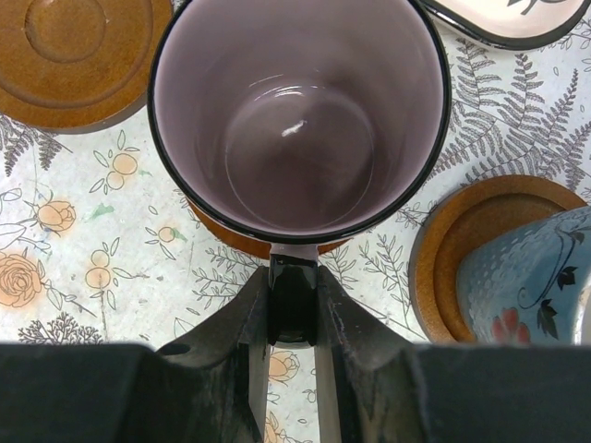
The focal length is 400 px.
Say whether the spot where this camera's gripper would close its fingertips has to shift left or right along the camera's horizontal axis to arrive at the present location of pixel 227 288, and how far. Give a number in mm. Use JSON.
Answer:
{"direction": "left", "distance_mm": 35}

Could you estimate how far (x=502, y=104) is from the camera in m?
0.223

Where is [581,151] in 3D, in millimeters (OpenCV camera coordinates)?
(162, -39, 224)

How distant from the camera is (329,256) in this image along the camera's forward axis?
0.214 metres

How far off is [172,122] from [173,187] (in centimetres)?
9.5

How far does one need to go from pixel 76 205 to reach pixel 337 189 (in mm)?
140

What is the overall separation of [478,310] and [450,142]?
9.8cm

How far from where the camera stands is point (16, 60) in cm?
20.1

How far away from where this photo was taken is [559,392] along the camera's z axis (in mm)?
31

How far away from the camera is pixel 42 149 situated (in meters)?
0.208

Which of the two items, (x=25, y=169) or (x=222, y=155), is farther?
(x=25, y=169)

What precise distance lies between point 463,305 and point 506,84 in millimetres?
127

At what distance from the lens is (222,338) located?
0.265 feet

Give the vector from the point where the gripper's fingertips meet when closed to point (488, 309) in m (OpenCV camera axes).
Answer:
(0.075, 0.014, 0.002)

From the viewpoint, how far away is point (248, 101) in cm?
15.8

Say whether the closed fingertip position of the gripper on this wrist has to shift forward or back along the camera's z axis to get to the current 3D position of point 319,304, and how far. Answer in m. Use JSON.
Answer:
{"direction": "back", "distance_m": 0.042}

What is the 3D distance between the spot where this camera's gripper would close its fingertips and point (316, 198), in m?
0.031

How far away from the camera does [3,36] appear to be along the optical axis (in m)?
0.201

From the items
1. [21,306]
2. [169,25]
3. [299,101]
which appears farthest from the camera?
[21,306]

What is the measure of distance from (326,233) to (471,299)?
0.322ft

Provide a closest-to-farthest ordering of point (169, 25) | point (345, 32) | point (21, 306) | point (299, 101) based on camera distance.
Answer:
point (169, 25) < point (345, 32) < point (299, 101) < point (21, 306)

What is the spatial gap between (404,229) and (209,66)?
0.133 meters

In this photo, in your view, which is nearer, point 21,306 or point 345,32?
point 345,32

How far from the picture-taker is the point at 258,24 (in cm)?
13.6

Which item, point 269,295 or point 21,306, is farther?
point 21,306

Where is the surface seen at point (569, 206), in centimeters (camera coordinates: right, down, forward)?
(14.5, -0.8, 20.9)

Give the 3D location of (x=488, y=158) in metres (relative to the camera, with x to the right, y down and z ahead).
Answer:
(0.107, -0.035, 0.221)
